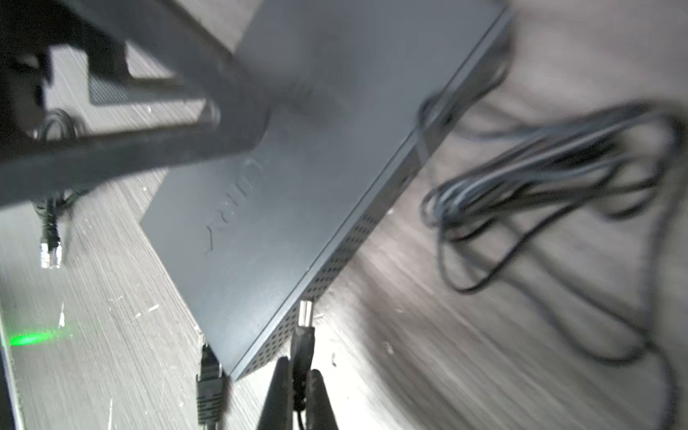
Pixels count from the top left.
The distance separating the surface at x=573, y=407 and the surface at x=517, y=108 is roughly 9.5cm.
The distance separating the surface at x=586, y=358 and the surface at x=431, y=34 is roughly 10.9cm.
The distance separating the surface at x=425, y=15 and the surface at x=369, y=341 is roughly 11.6cm.
